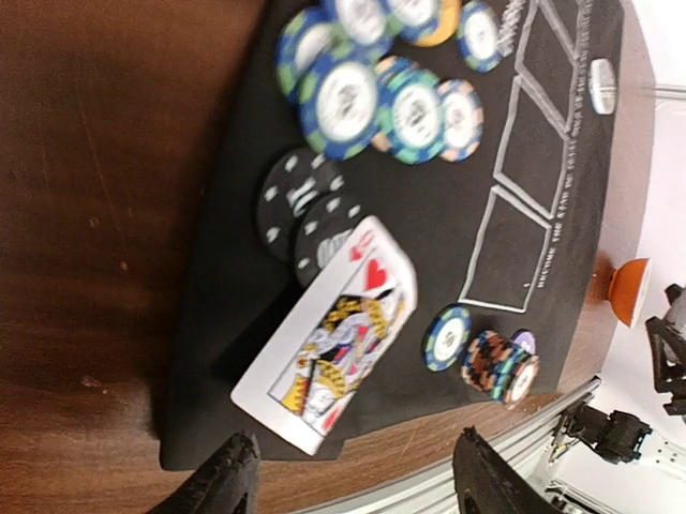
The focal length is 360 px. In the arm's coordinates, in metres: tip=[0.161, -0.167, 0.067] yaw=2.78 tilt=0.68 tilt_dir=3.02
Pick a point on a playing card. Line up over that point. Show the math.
Playing card: pixel (346, 320)
Where the gripper would land: (289, 389)
Offset right in the image ≈ 0.027 m
Offset up in the image ≈ 0.020 m
Image right, in the arm's axes = (cos(yaw), sin(yaw)) = (cos(2.78), sin(2.78)) = (-0.935, 0.354)
Image up, in the arm's axes = (-sin(yaw), cos(yaw)) = (-0.354, -0.935)
Move = offset right * image right + offset up * image up = 0.027 * (-0.935, 0.354) + 0.020 * (-0.354, -0.935) = (-0.032, -0.009) m
New position = tip + move = (0.161, -0.167) + (-0.032, -0.009) = (0.129, -0.176) m
Distance to move = sqrt((-0.032)^2 + (-0.009)^2) = 0.033 m
Lined up already (within 0.02 m)? 0.033 >= 0.02, so no
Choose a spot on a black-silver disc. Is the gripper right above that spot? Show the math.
Black-silver disc: pixel (303, 176)
Where the gripper would land: (289, 389)
Offset right in the image ≈ 0.013 m
Offset up in the image ≈ 0.073 m
Image right, in the arm's axes = (cos(yaw), sin(yaw)) = (cos(2.78), sin(2.78)) = (-0.935, 0.354)
Image up, in the arm's axes = (-sin(yaw), cos(yaw)) = (-0.354, -0.935)
Move = offset right * image right + offset up * image up = 0.013 * (-0.935, 0.354) + 0.073 * (-0.354, -0.935) = (-0.038, -0.064) m
New position = tip + move = (0.161, -0.167) + (-0.038, -0.064) = (0.123, -0.231) m
Distance to move = sqrt((-0.038)^2 + (-0.064)^2) = 0.074 m
Lined up (within 0.02 m)? 0.074 >= 0.02, so no
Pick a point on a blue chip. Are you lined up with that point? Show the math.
Blue chip: pixel (446, 337)
Where the gripper would land: (289, 389)
Offset right in the image ≈ 0.104 m
Offset up in the image ≈ -0.017 m (as if seen from straight overhead; perspective puts the point's pixel above the landing spot)
Image right, in the arm's axes = (cos(yaw), sin(yaw)) = (cos(2.78), sin(2.78)) = (-0.935, 0.354)
Image up, in the arm's axes = (-sin(yaw), cos(yaw)) = (-0.354, -0.935)
Move = offset right * image right + offset up * image up = 0.104 * (-0.935, 0.354) + (-0.017) * (-0.354, -0.935) = (-0.091, 0.053) m
New position = tip + move = (0.161, -0.167) + (-0.091, 0.053) = (0.070, -0.114) m
Distance to move = sqrt((-0.091)^2 + 0.053^2) = 0.105 m
Lined up (within 0.02 m)? 0.105 >= 0.02, so no
